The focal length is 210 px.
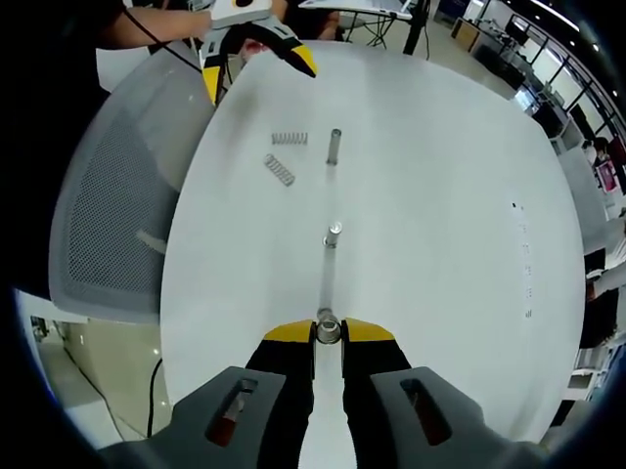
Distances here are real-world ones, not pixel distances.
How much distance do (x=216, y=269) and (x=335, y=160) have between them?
202mm

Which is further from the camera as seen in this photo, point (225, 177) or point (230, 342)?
point (225, 177)

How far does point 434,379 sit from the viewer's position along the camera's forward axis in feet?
0.151

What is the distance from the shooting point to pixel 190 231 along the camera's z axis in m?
0.232

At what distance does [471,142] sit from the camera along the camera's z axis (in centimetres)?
30.9

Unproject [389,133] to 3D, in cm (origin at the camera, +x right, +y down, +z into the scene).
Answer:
(10.9, -15.6, 29.2)

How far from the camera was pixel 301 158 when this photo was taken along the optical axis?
0.268m

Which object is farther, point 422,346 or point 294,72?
point 294,72

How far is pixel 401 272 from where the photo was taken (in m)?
0.230

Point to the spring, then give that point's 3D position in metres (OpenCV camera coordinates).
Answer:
(327,328), at (0.004, 0.060, 0.118)

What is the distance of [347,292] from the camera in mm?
220

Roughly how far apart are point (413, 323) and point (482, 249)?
161 mm

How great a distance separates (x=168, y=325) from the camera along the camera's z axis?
193 millimetres

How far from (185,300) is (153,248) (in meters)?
0.099

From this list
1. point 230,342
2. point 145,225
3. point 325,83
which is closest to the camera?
point 230,342

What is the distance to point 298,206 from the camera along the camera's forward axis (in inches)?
9.75

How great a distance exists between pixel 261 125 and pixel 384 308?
12.23 inches

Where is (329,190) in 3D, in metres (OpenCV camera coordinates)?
(0.010, -0.052, 0.256)

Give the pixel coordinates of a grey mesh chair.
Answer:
[118, 194]
